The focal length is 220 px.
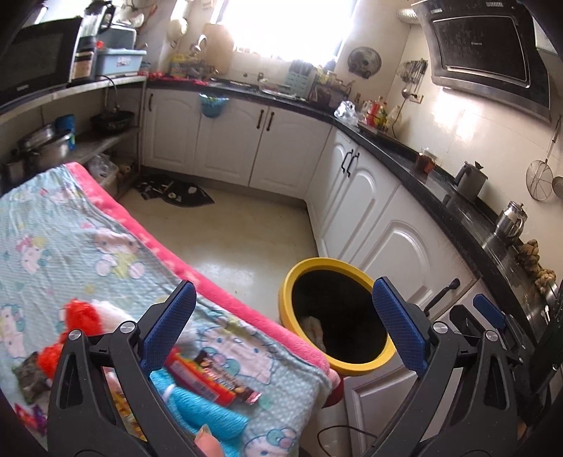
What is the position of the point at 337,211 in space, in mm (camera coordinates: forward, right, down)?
(1027, 272, -58)

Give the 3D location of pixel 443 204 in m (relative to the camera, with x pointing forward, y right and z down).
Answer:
(0.386, 0.365, -0.043)

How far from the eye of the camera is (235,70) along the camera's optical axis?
4.747 ft

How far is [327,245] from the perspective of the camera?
1.054 m

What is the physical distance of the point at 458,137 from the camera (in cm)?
82.4

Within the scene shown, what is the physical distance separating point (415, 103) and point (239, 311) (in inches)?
67.97

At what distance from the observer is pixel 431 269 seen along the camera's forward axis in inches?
16.31

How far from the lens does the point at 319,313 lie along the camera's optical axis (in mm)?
545

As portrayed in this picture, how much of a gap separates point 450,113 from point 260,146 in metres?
1.247

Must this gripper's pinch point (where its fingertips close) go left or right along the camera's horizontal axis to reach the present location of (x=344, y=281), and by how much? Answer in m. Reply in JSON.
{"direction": "right", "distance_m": 0.152}

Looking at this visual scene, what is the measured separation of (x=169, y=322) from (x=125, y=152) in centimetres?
163.9

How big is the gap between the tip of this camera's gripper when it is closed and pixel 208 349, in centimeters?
16.9

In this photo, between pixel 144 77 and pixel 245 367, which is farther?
pixel 144 77

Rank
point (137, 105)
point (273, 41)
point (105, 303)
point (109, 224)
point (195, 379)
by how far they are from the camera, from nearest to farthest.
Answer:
point (195, 379)
point (105, 303)
point (109, 224)
point (137, 105)
point (273, 41)

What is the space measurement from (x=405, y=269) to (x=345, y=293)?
0.182 metres

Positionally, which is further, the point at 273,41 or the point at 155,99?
the point at 273,41

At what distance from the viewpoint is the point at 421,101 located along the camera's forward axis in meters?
1.137

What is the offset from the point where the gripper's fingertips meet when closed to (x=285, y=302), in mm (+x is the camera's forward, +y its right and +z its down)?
(214, 7, 96)

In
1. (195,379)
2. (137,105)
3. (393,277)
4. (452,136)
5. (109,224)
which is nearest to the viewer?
(195,379)

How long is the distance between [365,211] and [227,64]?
1.598m

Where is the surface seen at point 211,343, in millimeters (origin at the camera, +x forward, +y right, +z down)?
(225, -84, 146)

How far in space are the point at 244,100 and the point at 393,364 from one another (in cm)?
141.9

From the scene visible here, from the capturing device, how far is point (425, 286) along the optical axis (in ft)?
1.383

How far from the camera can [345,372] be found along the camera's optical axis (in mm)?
268

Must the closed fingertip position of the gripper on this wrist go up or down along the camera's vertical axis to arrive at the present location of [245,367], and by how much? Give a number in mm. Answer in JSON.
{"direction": "down", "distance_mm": 136}

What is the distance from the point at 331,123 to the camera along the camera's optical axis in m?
1.243

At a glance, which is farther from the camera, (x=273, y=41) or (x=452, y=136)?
(x=273, y=41)
